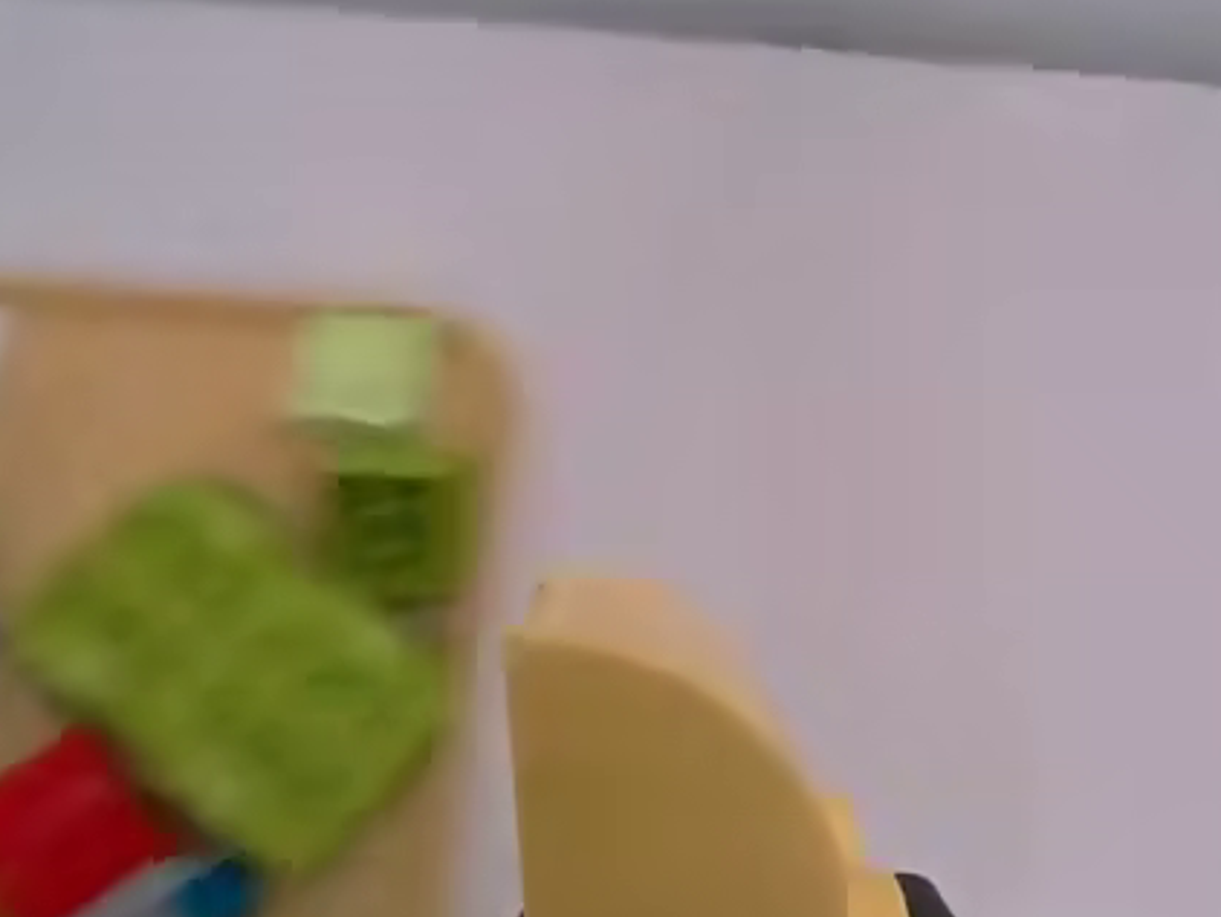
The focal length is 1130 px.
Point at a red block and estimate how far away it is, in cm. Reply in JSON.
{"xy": [56, 834], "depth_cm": 23.3}
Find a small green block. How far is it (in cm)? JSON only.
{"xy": [363, 365], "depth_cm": 28.8}
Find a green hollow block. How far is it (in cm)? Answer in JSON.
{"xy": [267, 698], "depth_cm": 24.5}
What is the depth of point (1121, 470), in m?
0.311
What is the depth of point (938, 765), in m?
0.273
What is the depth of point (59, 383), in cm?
30.5
